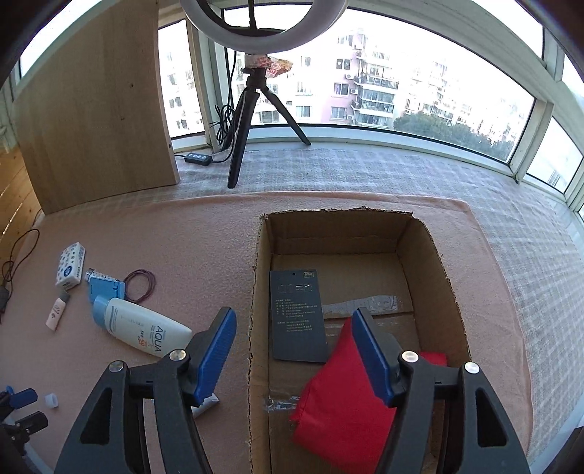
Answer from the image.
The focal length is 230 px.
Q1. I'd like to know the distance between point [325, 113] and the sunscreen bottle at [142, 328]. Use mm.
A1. Straight line: 506 millimetres.

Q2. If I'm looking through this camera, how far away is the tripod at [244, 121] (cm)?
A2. 29.7 centimetres.

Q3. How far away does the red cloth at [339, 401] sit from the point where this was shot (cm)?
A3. That's 13.5 centimetres.

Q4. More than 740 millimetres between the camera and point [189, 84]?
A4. no

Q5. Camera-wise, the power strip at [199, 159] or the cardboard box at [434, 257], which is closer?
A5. It's the cardboard box.

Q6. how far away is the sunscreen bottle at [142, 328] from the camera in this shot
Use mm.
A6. 181 millimetres or so.

